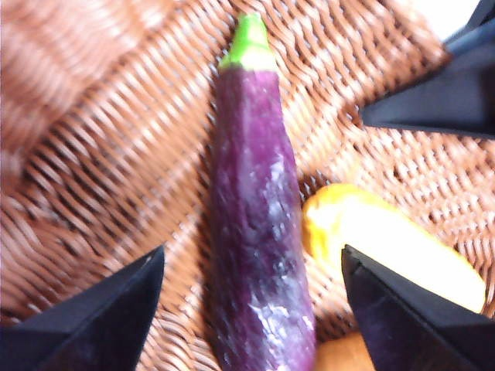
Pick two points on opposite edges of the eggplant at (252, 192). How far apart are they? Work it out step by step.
Real size ≈ 3.1 cm
Opposite edges: (210, 193), (298, 191)
Apparent size = sqrt((298 - 210)^2 + (193 - 191)^2) = 88 px
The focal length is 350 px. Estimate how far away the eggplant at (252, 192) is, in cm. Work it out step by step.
Distance = focal length * real size / apparent size = 350 * 3.1 / 88 = 12.3 cm
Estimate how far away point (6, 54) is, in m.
0.117
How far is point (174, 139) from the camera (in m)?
0.139
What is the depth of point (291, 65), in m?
0.145
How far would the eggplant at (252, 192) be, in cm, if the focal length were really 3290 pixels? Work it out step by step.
Distance = focal length * real size / apparent size = 3290 * 3.1 / 88 = 115.9 cm
